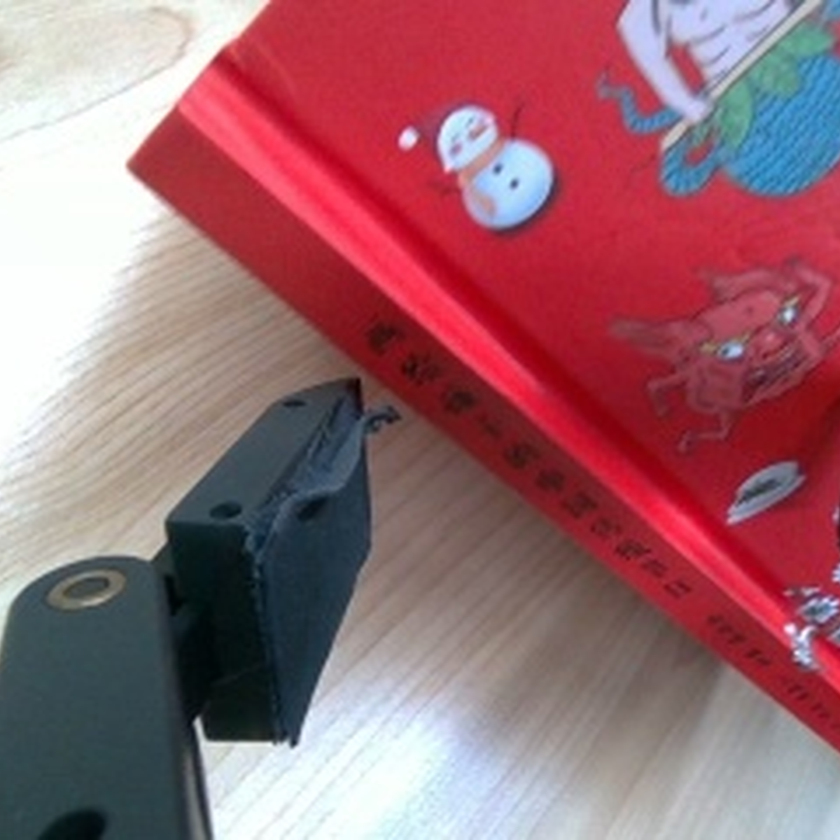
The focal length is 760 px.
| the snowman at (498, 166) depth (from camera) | 9 centimeters |
